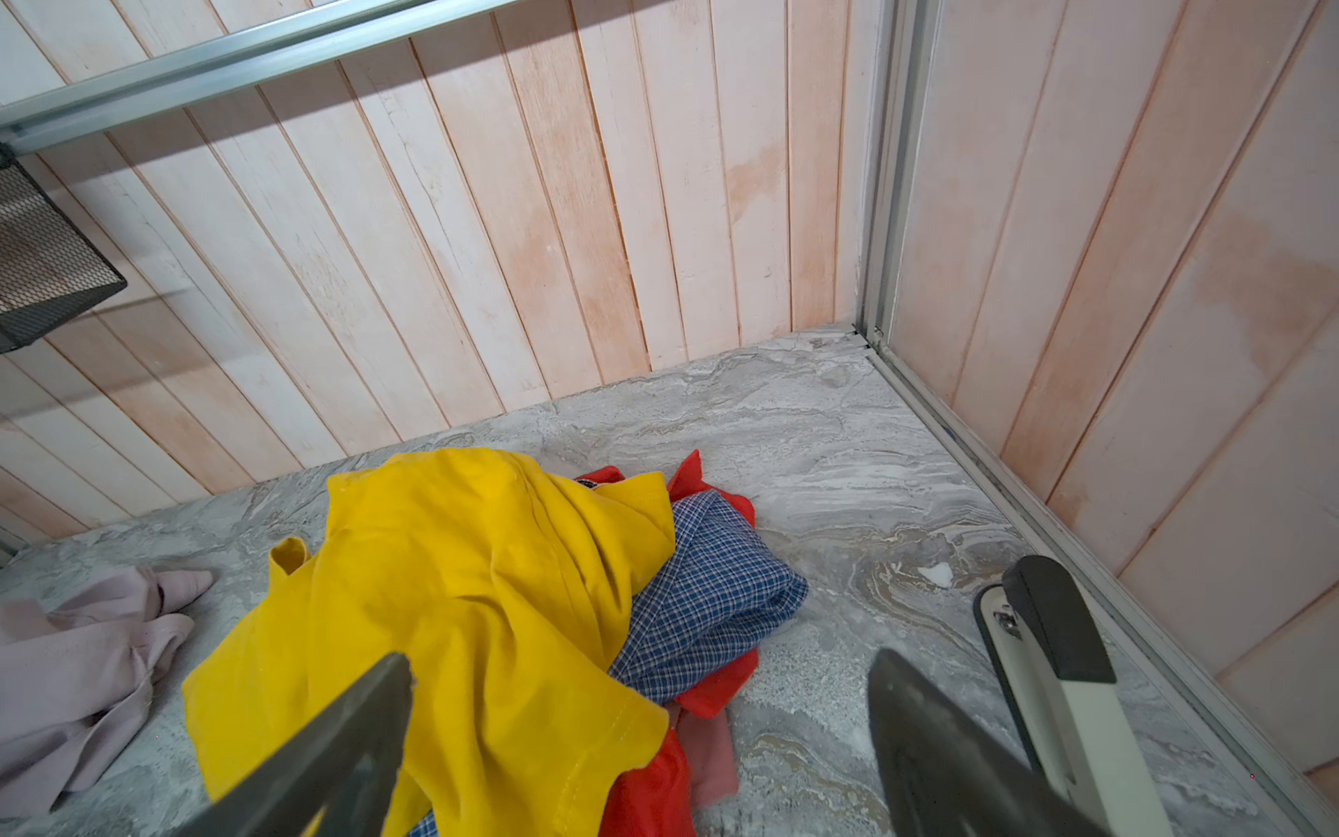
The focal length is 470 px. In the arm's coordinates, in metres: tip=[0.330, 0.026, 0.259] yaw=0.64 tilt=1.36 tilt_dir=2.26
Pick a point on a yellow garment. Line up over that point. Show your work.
Yellow garment: pixel (481, 565)
Where the gripper would land: below the image
Offset right in the image ~ -0.108 m
Offset up in the image ~ 0.106 m
Image right, in the arm's axes = (cos(yaw), sin(yaw)) = (cos(0.64), sin(0.64)) = (0.802, 0.597)
Image up, in the arm's axes = (-sin(yaw), cos(yaw)) = (-0.597, 0.802)
Move = offset right * image right + offset up * image up = -0.108 * (0.802, 0.597) + 0.106 * (-0.597, 0.802) = (-0.150, 0.021) m
Target = tip + move = (0.330, 0.026) + (-0.150, 0.021) = (0.180, 0.047) m
Length of the move = sqrt((-0.150)**2 + 0.021**2) = 0.151 m
Lined up already (within 0.02 m)? 0.151 >= 0.02, so no
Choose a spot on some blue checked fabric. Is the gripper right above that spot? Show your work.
Blue checked fabric: pixel (722, 594)
Where the gripper would land: below the image
Offset right in the image ~ 0.014 m
Offset up in the image ~ 0.119 m
Image right, in the arm's axes = (cos(yaw), sin(yaw)) = (cos(0.64), sin(0.64)) = (0.802, 0.597)
Image up, in the arm's axes = (-sin(yaw), cos(yaw)) = (-0.597, 0.802)
Move = offset right * image right + offset up * image up = 0.014 * (0.802, 0.597) + 0.119 * (-0.597, 0.802) = (-0.060, 0.104) m
Target = tip + move = (0.330, 0.026) + (-0.060, 0.104) = (0.270, 0.130) m
Length of the move = sqrt((-0.060)**2 + 0.104**2) = 0.120 m
Lined up (within 0.02 m)? 0.120 >= 0.02, so no
